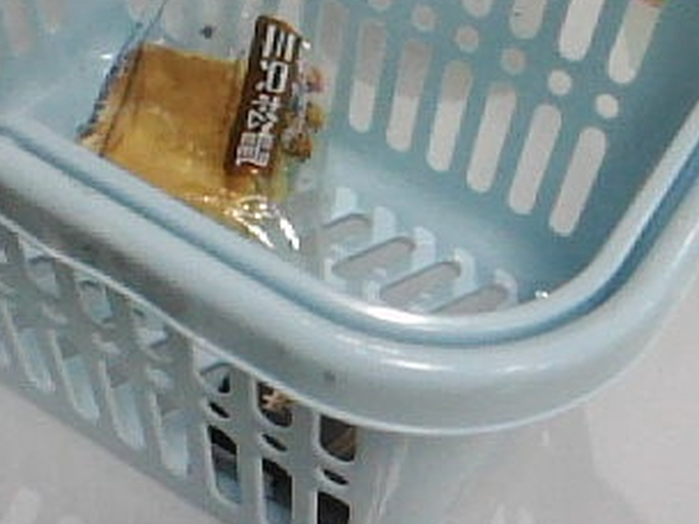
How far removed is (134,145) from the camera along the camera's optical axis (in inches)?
16.81

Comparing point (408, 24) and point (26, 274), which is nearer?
point (26, 274)

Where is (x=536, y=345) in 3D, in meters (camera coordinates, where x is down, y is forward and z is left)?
(0.016, 0.217, -0.036)

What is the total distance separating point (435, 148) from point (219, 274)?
27.0cm

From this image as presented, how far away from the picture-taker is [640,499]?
0.411 meters

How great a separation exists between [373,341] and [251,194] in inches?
8.50

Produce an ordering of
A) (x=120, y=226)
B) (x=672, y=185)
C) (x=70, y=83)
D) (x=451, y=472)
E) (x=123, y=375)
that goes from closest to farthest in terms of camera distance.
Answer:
1. (x=120, y=226)
2. (x=672, y=185)
3. (x=451, y=472)
4. (x=123, y=375)
5. (x=70, y=83)

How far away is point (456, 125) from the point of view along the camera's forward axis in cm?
48.6

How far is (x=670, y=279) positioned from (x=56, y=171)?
0.129 metres

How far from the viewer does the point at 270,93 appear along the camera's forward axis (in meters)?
0.424

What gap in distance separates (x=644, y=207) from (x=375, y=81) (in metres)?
0.250

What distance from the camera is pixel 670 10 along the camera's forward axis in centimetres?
36.4

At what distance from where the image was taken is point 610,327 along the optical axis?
0.223 metres

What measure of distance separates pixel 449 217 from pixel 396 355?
264 millimetres

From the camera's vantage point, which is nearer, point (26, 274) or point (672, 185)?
point (672, 185)

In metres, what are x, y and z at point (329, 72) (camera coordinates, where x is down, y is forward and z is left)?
(-0.077, 0.465, 0.008)

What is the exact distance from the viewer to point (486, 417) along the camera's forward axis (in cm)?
22.2

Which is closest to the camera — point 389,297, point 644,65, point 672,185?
point 672,185

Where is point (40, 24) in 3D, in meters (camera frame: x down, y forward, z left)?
(-0.100, 0.486, 0.131)

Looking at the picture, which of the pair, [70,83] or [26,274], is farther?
[70,83]

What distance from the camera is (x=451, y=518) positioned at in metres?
0.400

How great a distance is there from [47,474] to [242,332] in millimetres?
203

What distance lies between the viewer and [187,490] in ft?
1.257
